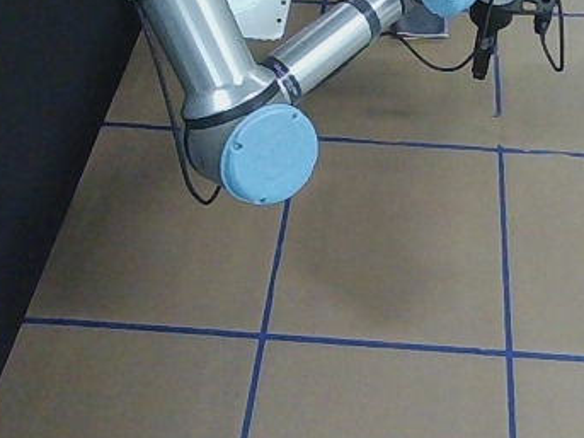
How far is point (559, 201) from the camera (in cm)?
116.8
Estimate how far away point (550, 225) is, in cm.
113.9
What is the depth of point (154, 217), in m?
1.148
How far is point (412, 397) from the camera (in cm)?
96.8
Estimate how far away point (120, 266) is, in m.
1.094
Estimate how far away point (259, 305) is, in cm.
105.1
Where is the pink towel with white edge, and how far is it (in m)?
(416, 12), 0.971 m
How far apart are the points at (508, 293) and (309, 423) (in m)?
0.383
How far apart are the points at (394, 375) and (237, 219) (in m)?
0.399
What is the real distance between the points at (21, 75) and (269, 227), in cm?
51.7
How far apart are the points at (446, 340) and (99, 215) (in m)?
0.663
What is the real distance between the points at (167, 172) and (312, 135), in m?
0.589
